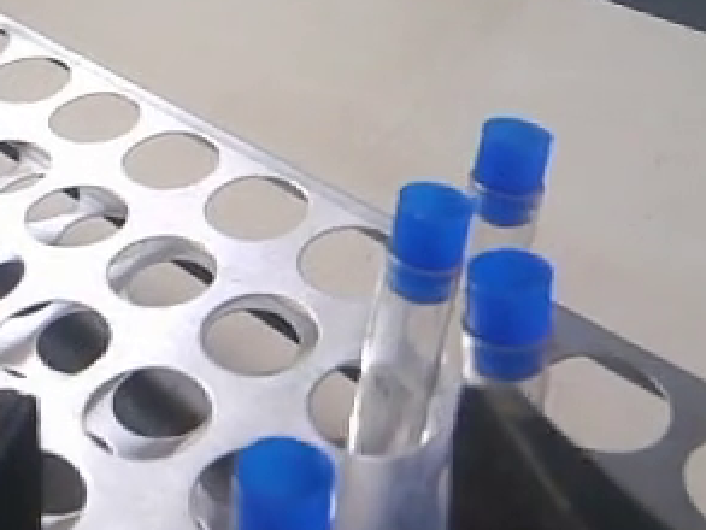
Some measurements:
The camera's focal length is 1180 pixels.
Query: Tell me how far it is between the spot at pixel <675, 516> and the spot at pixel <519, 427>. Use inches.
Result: I'd say 3 inches.
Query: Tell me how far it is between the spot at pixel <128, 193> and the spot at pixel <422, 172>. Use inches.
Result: I'd say 7 inches.
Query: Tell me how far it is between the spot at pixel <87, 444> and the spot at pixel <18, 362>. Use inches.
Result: I'd say 1 inch.
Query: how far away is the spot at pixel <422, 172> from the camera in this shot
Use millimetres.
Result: 404 millimetres from the camera.
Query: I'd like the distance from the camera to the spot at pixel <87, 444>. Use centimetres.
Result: It's roughly 19 centimetres from the lens.
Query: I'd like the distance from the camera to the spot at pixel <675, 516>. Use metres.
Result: It's about 0.18 metres away.
